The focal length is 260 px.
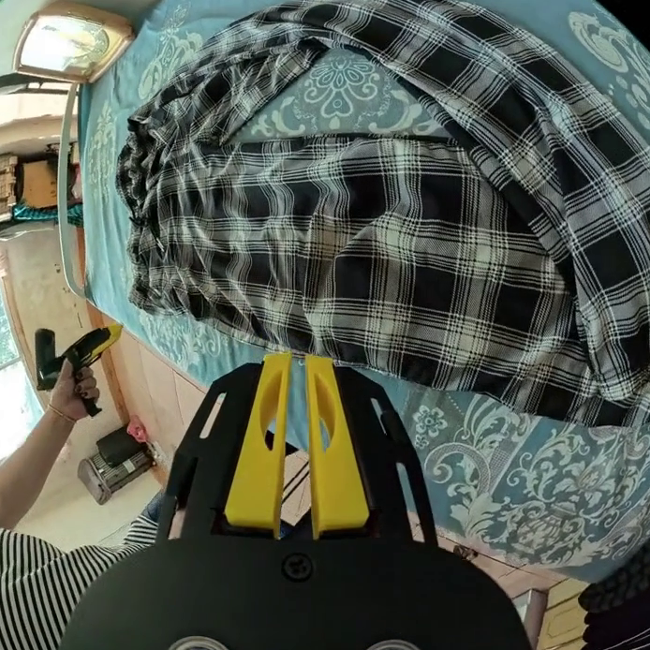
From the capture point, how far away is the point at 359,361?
0.286m

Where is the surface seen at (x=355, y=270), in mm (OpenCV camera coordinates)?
(31, -55, 266)

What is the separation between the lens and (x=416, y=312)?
0.251m

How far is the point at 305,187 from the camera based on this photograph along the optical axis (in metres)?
0.276

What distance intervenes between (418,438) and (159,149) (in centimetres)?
62.0

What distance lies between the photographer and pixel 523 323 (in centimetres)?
20.4

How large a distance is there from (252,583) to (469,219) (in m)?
0.268

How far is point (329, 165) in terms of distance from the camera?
0.835 ft

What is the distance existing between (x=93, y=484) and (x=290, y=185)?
15.855 ft

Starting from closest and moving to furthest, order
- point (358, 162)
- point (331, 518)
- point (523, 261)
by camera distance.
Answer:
point (331, 518) < point (523, 261) < point (358, 162)

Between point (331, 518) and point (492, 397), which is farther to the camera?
point (492, 397)

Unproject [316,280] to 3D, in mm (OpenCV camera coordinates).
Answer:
(-9, -49, 291)

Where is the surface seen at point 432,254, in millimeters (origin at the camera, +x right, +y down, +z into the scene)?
(98, -66, 232)

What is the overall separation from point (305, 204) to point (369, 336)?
160mm

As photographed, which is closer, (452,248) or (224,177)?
(452,248)

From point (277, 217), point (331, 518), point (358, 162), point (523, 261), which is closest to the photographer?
point (331, 518)

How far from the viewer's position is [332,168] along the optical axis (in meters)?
0.253

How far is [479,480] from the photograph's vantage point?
25.5 cm

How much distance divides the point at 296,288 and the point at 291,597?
292mm

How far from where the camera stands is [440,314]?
24.0 centimetres

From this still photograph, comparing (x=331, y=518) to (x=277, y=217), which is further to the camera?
(x=277, y=217)

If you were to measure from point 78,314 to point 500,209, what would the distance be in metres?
4.258

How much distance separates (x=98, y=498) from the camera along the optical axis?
2.427 metres
